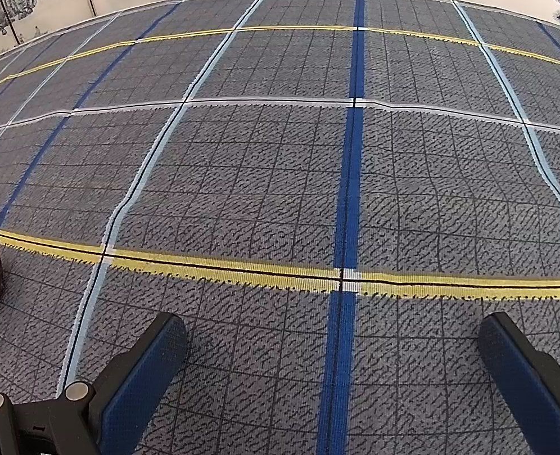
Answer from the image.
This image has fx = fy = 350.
Question: distance from camera to the spot at [473, 390] in mm?
Answer: 92 mm.

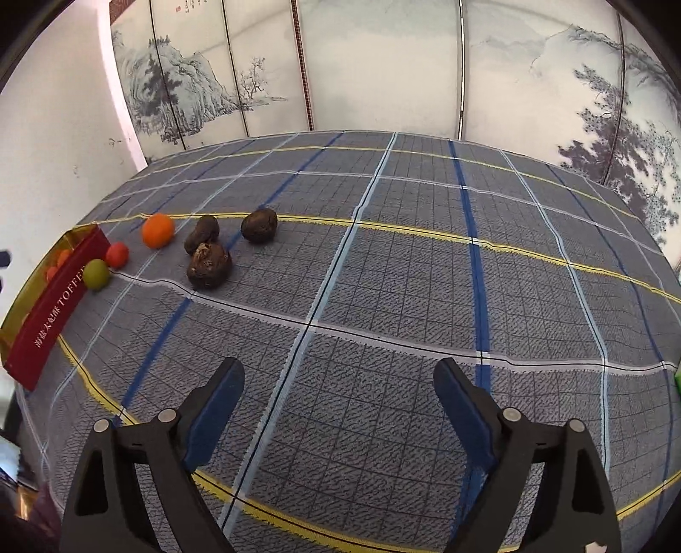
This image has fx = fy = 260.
Question: distance from camera to the spot at [424, 90] in mm?
Answer: 574 mm.

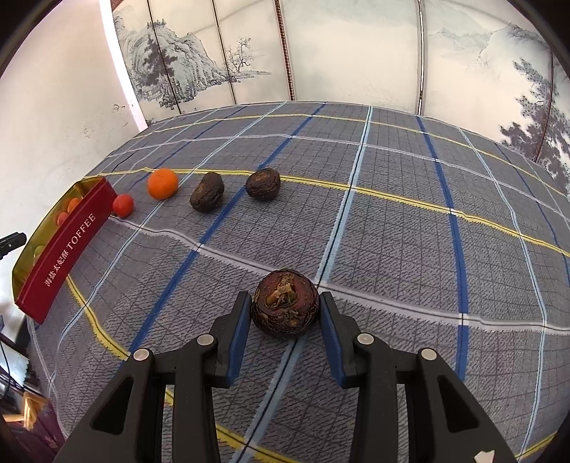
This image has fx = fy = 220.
Question: distance from camera to the spot at [258, 128] in mm?
Answer: 346 mm.

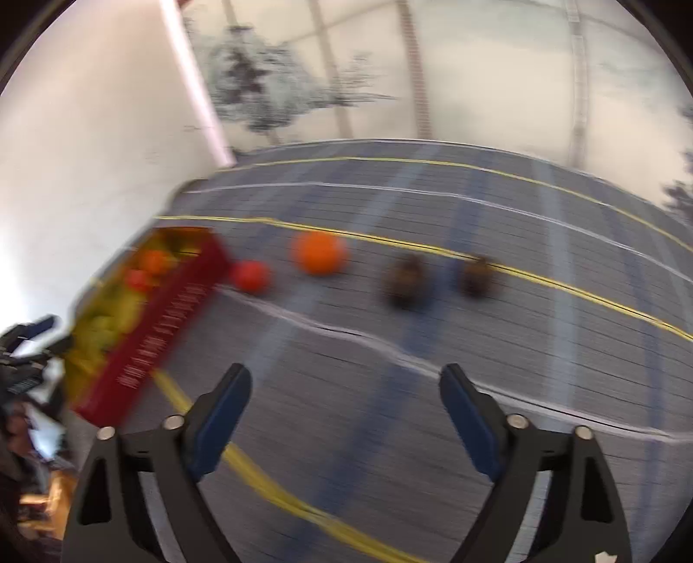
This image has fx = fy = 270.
Question: distance from camera to the spot at [276, 208] in mm?
Answer: 355 mm.

